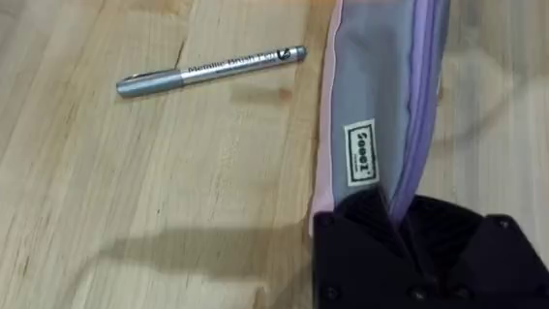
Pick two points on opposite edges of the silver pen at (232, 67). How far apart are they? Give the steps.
True size ≈ 14.4 cm
Edge pixels: (116, 89), (306, 54)
Apparent size = √((306 - 116)² + (89 - 54)²) = 193 px
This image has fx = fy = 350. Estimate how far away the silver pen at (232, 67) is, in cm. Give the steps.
Distance from the camera = focal length × true size / apparent size = 350 × 14.4 / 193 = 26.1 cm
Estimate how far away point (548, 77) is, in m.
0.324
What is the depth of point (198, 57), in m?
0.275
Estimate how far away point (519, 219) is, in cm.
28.2
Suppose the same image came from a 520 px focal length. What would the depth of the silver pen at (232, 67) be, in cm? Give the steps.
Distance from the camera = focal length × true size / apparent size = 520 × 14.4 / 193 = 38.8 cm
